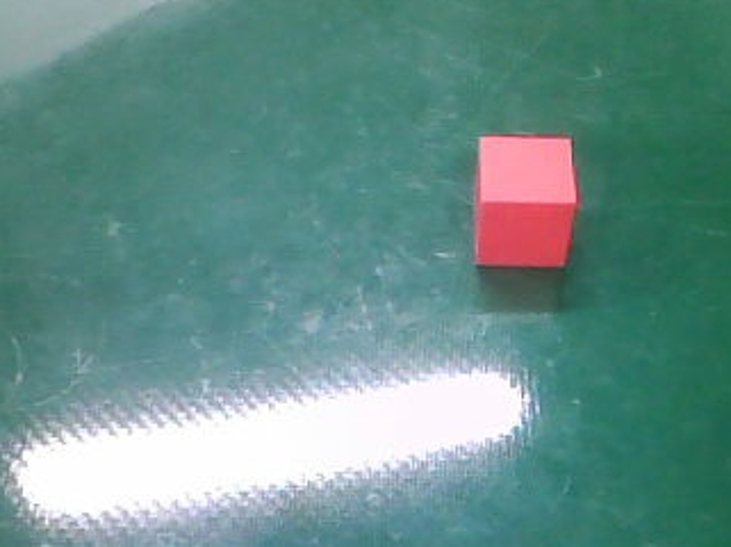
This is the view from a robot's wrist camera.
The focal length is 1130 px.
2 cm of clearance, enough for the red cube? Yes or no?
no
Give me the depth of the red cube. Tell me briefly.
Somewhere near 41.5 cm.
